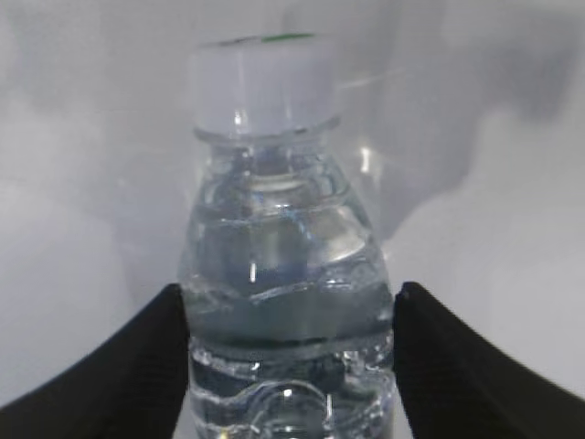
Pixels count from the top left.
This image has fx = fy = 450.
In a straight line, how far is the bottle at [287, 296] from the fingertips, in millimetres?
2 millimetres
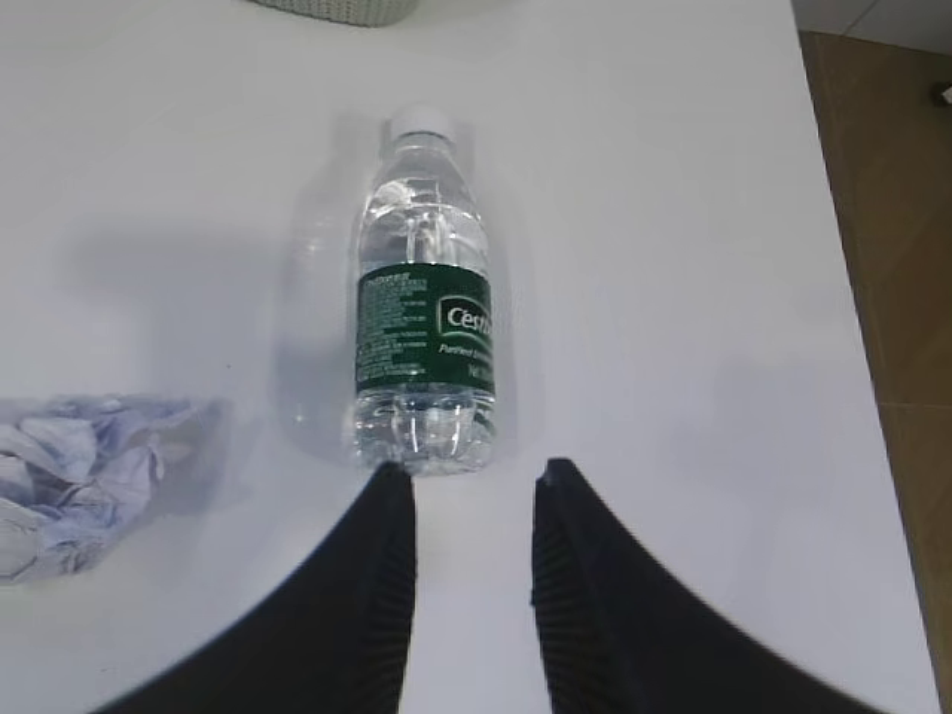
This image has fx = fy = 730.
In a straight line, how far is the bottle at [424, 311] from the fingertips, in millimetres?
185 millimetres
